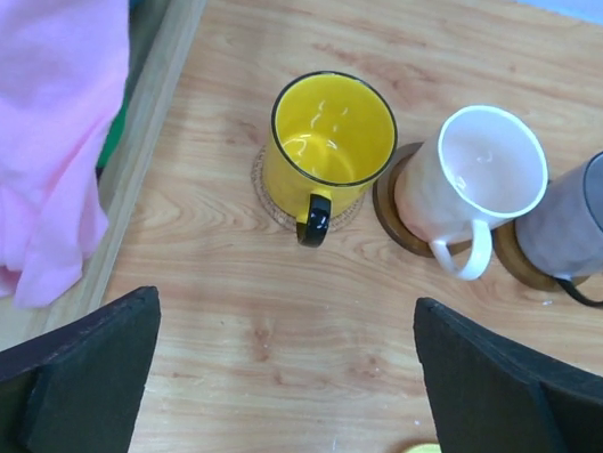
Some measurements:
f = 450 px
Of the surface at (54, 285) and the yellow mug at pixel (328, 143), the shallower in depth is the surface at (54, 285).
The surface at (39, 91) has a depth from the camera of 21.7 centimeters.
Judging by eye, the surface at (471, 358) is 10.2 centimeters from the camera.
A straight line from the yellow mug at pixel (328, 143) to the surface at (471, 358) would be 30.9 centimeters long.
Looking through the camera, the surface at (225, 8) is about 43.6 centimeters away.
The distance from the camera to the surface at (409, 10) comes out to 48.7 centimeters.
